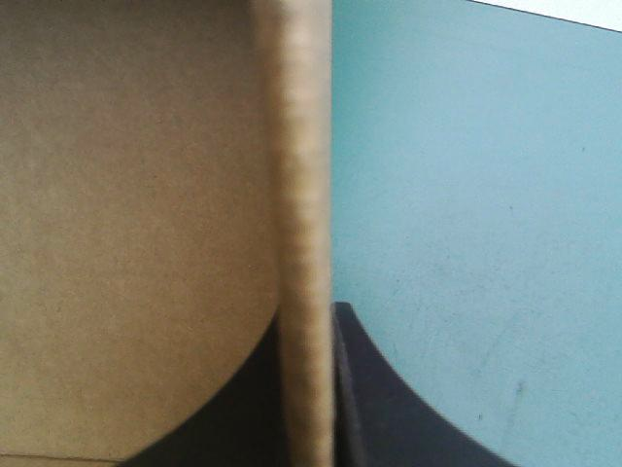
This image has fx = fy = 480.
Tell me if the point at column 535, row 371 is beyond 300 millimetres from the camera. yes
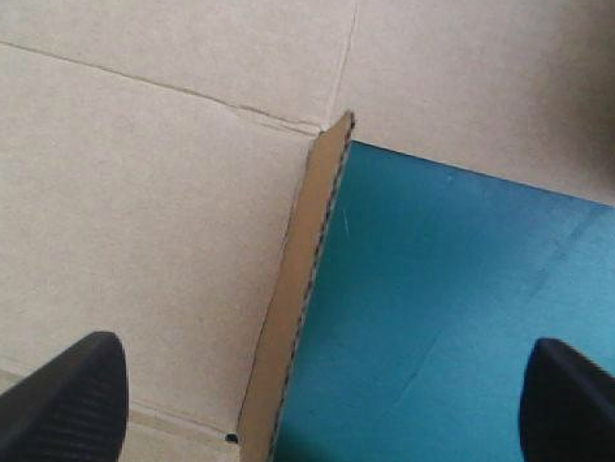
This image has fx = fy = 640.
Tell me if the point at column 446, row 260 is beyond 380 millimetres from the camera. no
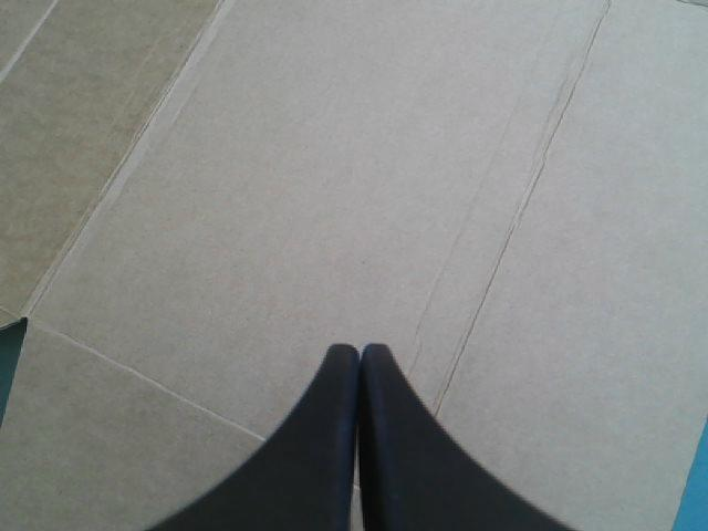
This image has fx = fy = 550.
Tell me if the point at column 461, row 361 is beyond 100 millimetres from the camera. yes
